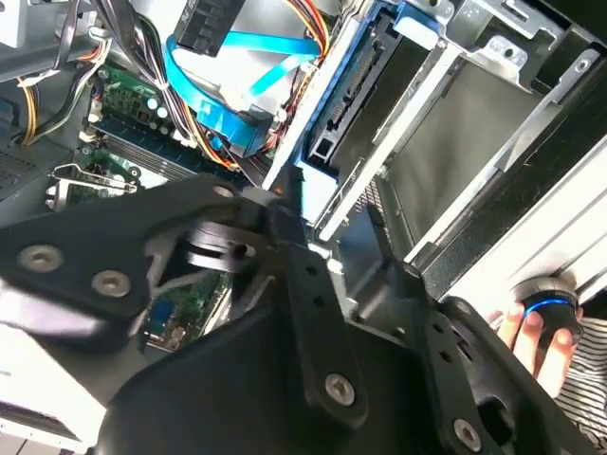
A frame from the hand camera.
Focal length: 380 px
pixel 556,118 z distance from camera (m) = 0.145
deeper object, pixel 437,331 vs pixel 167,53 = pixel 167,53
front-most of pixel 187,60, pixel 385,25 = pixel 385,25
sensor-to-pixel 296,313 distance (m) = 0.076
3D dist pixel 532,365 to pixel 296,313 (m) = 0.399
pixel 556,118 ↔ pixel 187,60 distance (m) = 0.266
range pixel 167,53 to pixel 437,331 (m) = 0.140
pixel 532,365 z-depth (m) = 0.375
